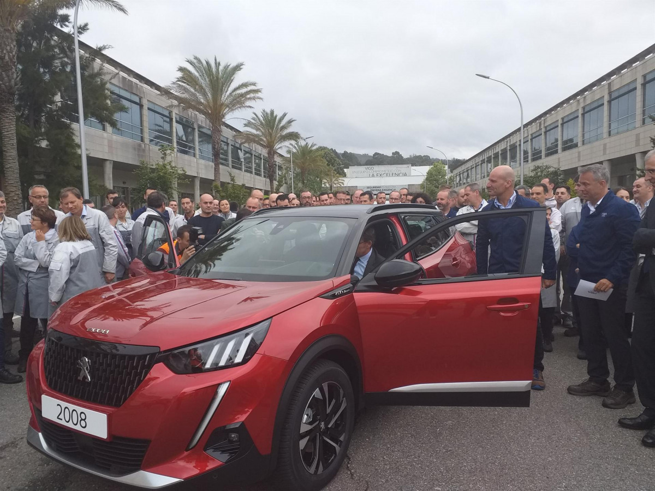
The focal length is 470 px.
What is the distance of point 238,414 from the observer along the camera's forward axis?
2.14 metres

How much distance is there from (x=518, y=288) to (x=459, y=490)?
1.25 meters

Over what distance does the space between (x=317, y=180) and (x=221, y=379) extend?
52385mm

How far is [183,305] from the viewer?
8.25ft

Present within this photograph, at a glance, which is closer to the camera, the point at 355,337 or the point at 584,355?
the point at 355,337

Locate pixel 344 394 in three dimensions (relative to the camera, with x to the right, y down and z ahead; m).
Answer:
(0.10, 0.87, 2.74)

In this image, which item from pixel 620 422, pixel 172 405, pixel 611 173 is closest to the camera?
pixel 172 405

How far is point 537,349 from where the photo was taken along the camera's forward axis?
388cm

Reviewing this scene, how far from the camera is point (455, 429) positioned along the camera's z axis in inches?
136

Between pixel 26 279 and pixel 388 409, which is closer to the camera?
pixel 388 409

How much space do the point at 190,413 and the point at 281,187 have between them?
44.5 m

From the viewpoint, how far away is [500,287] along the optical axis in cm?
300

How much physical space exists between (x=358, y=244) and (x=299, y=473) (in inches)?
56.9

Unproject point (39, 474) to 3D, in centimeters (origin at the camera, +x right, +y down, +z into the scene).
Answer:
(-176, 140, 286)

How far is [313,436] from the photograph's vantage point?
8.31 ft

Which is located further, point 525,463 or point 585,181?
point 585,181

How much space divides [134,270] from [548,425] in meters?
4.31

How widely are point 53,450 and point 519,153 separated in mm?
58556

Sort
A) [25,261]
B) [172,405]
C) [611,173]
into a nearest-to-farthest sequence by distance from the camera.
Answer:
[172,405]
[25,261]
[611,173]

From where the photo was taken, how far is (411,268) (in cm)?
284

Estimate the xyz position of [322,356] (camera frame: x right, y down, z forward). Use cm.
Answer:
(-3, 63, 264)

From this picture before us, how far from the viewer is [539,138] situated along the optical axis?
1897 inches

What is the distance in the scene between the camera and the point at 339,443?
9.04 ft
